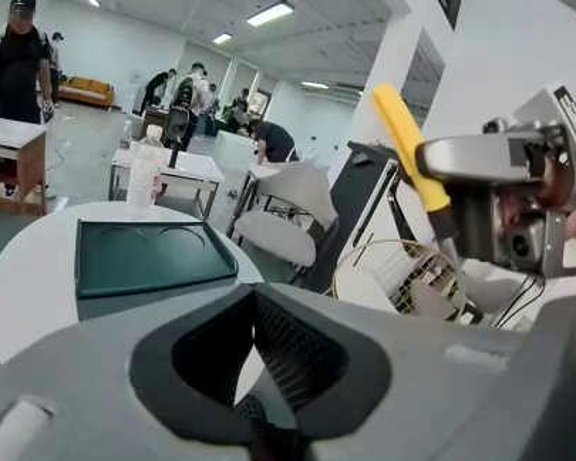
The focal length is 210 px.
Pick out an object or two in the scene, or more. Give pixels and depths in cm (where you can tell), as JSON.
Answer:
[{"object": "bottle", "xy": [144, 175], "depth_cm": 36.2}, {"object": "tray", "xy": [154, 255], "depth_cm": 30.3}, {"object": "desk", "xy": [34, 275]}, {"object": "screwdriver", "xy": [403, 144], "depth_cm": 12.7}]

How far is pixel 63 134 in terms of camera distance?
1969 millimetres

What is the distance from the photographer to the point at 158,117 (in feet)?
7.829

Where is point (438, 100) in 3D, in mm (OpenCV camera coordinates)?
(1674, -1273, 1817)

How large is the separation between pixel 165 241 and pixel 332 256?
45.97 inches

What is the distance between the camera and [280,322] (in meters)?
0.097

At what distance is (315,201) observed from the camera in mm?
1243

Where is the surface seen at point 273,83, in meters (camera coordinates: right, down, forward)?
(-0.266, -3.589, 4.456)

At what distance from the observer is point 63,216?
304 millimetres

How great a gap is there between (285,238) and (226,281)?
0.794m

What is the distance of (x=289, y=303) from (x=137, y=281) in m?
0.257

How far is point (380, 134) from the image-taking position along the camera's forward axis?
5.625 feet

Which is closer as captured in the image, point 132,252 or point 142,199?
point 132,252

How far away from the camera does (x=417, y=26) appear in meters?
1.243

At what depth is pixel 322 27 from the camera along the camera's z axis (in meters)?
2.468

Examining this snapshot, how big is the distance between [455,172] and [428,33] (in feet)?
8.377

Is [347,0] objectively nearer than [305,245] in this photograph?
No

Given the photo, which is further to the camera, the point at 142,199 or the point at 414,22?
the point at 414,22
